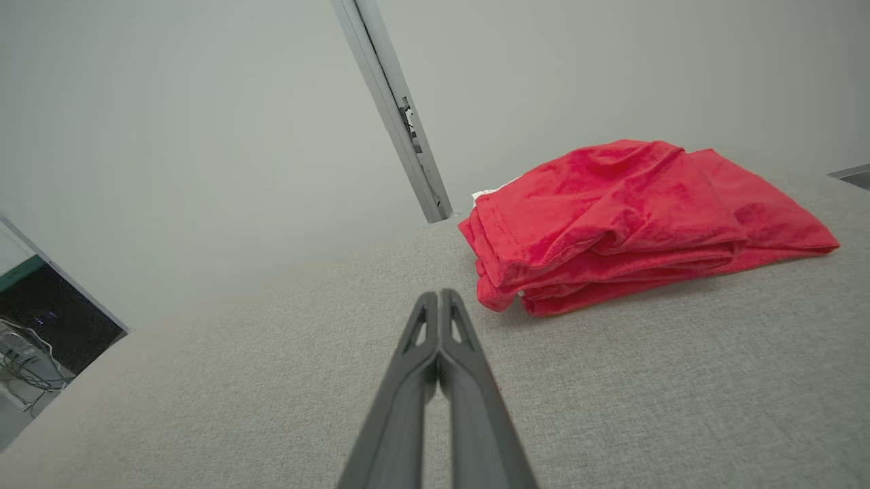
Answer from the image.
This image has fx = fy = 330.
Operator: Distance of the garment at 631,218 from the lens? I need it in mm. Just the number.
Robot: 222
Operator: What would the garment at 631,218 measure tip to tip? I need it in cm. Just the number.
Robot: 23.7
